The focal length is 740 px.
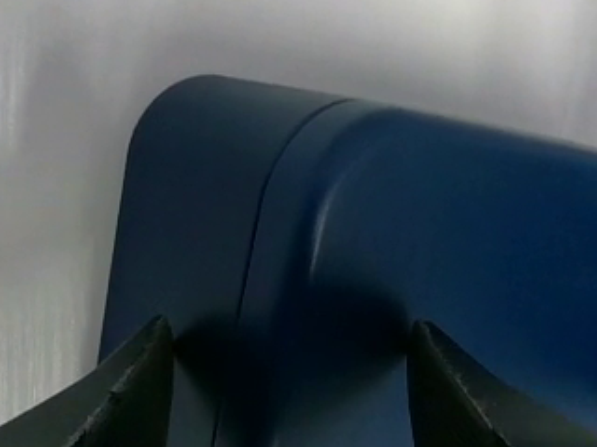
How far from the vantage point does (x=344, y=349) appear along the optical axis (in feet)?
0.43

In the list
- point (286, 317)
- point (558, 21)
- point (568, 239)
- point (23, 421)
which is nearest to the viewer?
point (23, 421)

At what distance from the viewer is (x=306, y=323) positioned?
12.5 centimetres

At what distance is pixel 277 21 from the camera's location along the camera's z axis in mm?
184

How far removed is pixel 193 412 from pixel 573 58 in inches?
8.05

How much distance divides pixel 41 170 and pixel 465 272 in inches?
3.57

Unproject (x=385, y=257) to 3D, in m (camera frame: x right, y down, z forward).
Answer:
(0.016, 0.006, 0.134)

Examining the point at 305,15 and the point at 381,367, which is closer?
the point at 381,367

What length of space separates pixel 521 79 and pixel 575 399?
116 mm

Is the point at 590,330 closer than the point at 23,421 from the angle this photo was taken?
No

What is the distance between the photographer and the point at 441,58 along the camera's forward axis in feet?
0.74

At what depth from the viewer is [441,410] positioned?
117mm

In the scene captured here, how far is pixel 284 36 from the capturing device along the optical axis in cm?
18.6

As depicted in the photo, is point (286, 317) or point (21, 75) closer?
point (286, 317)

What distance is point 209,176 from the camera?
140 millimetres

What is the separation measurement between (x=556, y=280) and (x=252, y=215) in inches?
3.23

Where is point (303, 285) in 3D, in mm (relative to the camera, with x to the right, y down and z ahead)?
(1, 11, 123)

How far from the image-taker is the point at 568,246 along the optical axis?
0.562 feet

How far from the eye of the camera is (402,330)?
141mm

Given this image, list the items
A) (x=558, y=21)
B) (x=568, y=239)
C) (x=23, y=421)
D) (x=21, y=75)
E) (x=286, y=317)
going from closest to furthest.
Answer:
(x=23, y=421) → (x=286, y=317) → (x=21, y=75) → (x=568, y=239) → (x=558, y=21)

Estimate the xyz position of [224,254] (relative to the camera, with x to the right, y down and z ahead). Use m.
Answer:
(-0.013, 0.006, 0.135)

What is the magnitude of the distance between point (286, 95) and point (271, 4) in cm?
4.6
